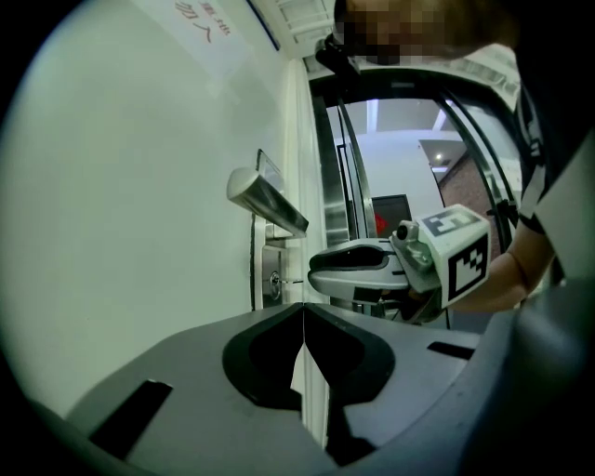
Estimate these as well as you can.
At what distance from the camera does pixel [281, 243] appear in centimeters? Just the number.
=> 21.8
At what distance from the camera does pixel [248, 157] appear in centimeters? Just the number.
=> 17.6
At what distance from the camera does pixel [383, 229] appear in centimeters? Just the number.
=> 201.6
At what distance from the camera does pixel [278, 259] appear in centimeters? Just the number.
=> 20.7
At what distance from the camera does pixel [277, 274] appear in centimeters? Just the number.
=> 19.9
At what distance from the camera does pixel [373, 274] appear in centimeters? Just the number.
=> 12.8
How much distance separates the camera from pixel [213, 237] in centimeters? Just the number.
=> 12.2
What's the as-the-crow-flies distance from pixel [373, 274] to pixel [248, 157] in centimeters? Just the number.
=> 21.4
